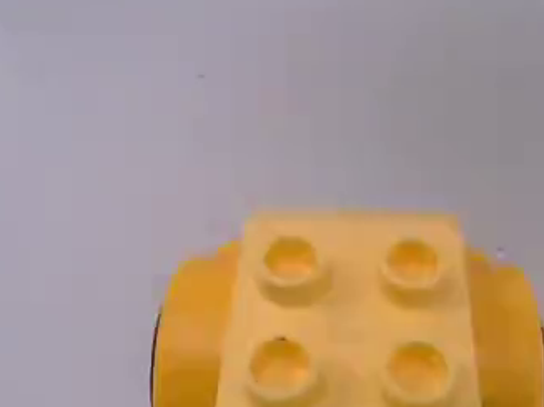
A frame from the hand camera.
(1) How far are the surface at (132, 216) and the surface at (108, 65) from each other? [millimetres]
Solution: It comes to 59 millimetres.
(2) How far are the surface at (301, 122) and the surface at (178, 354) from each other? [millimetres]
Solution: It comes to 97 millimetres.
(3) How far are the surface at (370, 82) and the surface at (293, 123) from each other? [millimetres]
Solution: It comes to 28 millimetres.
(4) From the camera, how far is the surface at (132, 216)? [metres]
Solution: I'd say 0.153 metres.
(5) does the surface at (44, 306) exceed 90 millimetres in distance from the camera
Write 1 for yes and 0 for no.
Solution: 1
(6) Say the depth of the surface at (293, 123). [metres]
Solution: Close to 0.174 metres.
